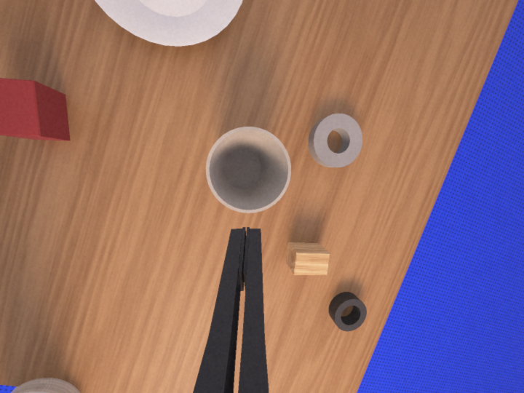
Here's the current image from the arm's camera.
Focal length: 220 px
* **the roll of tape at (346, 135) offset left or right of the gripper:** right: 12 cm
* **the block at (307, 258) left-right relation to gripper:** right
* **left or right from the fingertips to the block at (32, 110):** left
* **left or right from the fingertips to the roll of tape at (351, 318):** right
